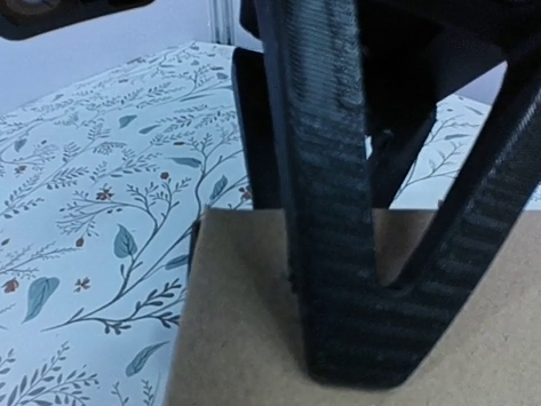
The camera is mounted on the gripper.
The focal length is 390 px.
Of pixel 379,335 and pixel 230,162, the one with the larger depth is pixel 230,162.
Pixel 127,14 sits deeper in the scene than pixel 530,94, by 47 centimetres.
Depth-wise, pixel 86,129 exceeds pixel 190,227 by 12 centimetres.
By my estimate, pixel 49,167 is 30 centimetres from the camera.
Taking depth into account, pixel 379,335 and pixel 190,227 are 20 centimetres apart.
Pixel 49,167 and pixel 127,14 are 34 centimetres apart.
Measured in 3D, the distance from pixel 86,129 to pixel 230,162 is 17 centimetres.
